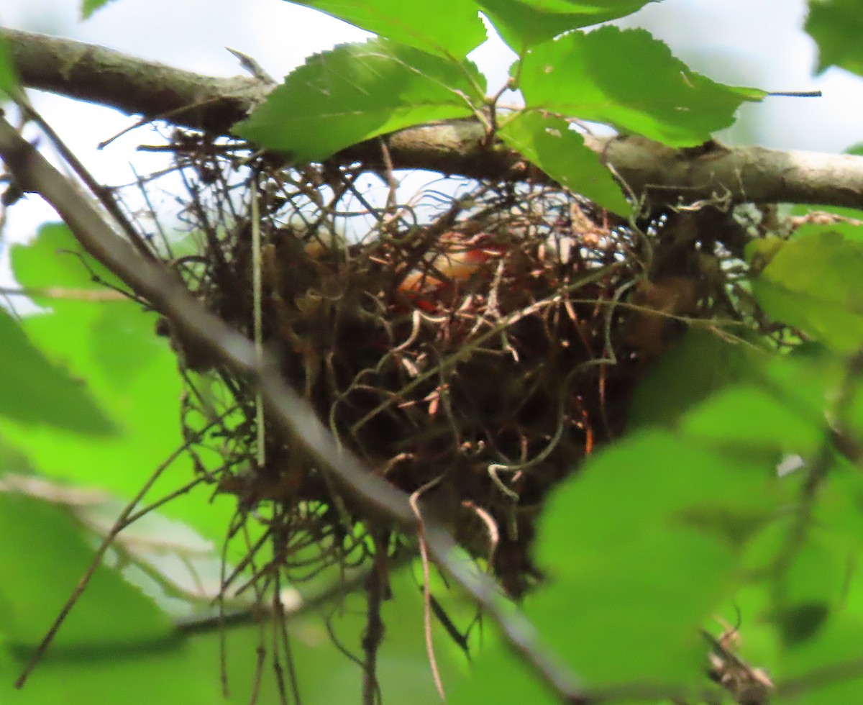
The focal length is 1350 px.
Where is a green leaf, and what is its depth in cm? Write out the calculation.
Position in the image: (113, 385)
Edges: (36, 238), (233, 557)
Span in the image = sqrt((233 - 36)**2 + (557 - 238)**2) = 375 px
Real span ~ 7.8 cm
Depth = focal length * real span / span in the image = 1350 * 7.8 / 375 = 28.1 cm
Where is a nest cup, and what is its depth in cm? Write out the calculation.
Position in the image: (402, 349)
Edges: (164, 255), (623, 414)
Span in the image = sqrt((623 - 164)**2 + (414 - 255)**2) = 486 px
Real span ~ 7.7 cm
Depth = focal length * real span / span in the image = 1350 * 7.7 / 486 = 21.4 cm
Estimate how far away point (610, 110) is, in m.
0.20
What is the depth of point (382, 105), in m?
0.20
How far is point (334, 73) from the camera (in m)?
0.19
